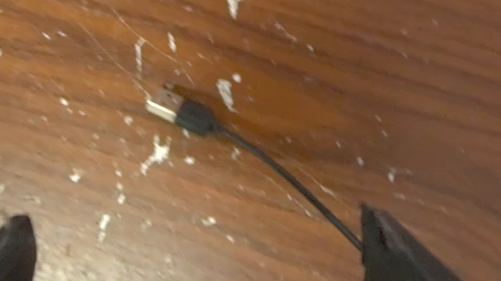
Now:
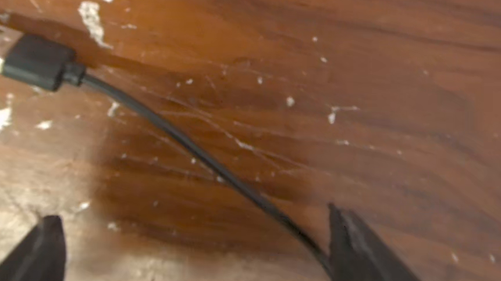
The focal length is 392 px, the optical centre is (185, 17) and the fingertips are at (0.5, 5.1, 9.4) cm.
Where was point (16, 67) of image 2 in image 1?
[183, 119]
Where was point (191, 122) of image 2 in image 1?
[289, 168]
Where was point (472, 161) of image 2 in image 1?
out of view
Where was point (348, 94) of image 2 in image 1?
[403, 160]
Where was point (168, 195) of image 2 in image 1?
[270, 220]
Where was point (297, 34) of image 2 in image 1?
[365, 114]
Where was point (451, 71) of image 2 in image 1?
[482, 151]
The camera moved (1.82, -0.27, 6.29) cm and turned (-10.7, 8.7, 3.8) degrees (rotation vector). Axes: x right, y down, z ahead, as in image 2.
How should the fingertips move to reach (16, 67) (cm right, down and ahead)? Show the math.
Same point in image 1: (183, 119)
Lens distortion: small
With the camera's turn undone = (183, 119) rotated by (10.7, -8.7, -3.8) degrees = (128, 46)
Parallax in x = 128 − 16 = 112 px
Pixels from centre = 128 − 185 = -57 px
Depth = (focal length × move right − pixels from centre × move ahead) ÷ parallax = (392 × 1.82 − (-57) × 6.29) ÷ 112 = (713.44 − (-358.53)) ÷ 112 = 1071.97 ÷ 112 = 9.6 cm
Right of the camera = (x − centre x) × depth ÷ focal length = (16 − 185) × 9.6 ÷ 392 = -4.1 cm
Down from the camera = (y − centre y) × depth ÷ focal length = (67 − 17) × 9.6 ÷ 392 = 1.2 cm
Offset = (right, down, depth) − fingertips = (-4.1, 1.2, 9.6) − (0.5, 5.1, 9.4) = (-4.6, -3.9, 0.2) cm
Between the fingers? no
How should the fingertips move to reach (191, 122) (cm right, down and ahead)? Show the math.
Same point in image 1: (289, 168)
Lens distortion: small, but non-square pixels can throw off triangulation
Depth ≈ 10.8 cm
Right of the camera ≈ 0.2 cm
Down from the camera ≈ 2.7 cm
Offset = (right, down, depth) − fingertips = (0.2, 2.7, 10.8) − (0.5, 5.1, 9.4) = (-0.3, -2.4, 1.4) cm
Between the fingers? no
